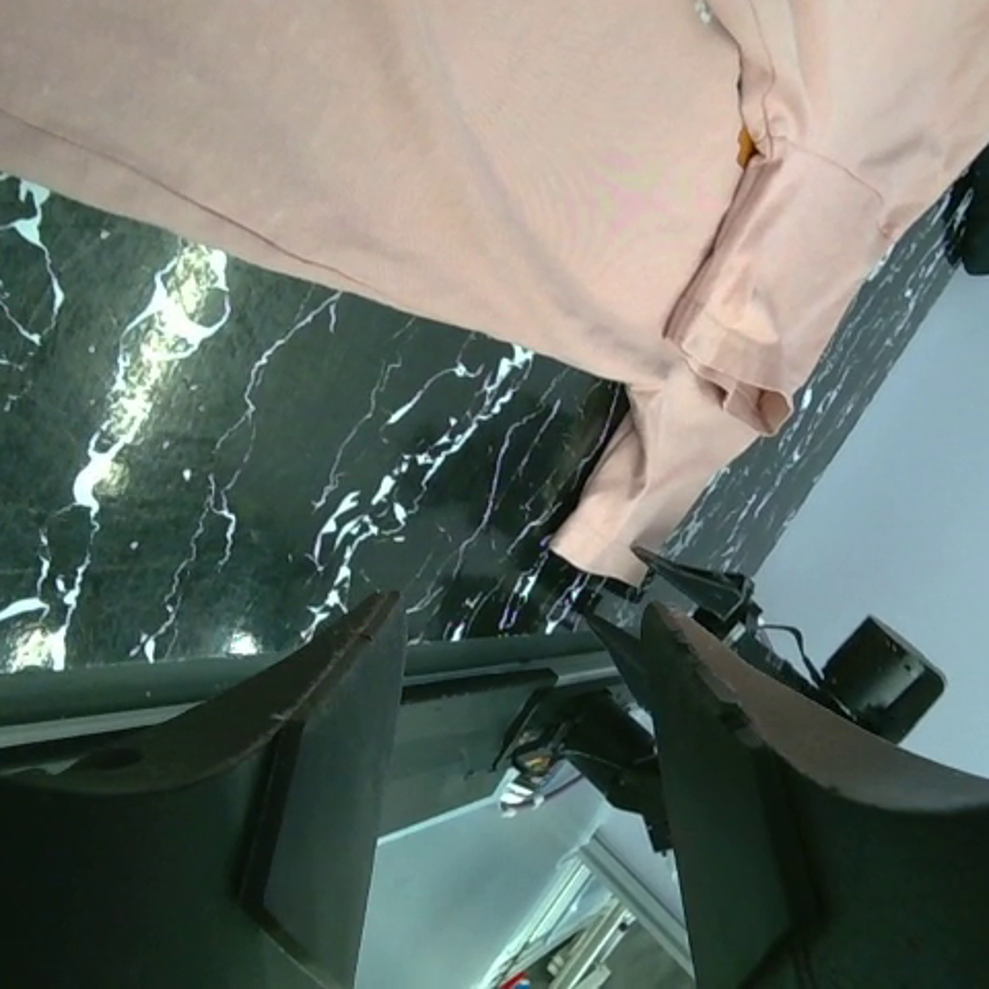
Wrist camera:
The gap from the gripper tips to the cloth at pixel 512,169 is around 201 mm.
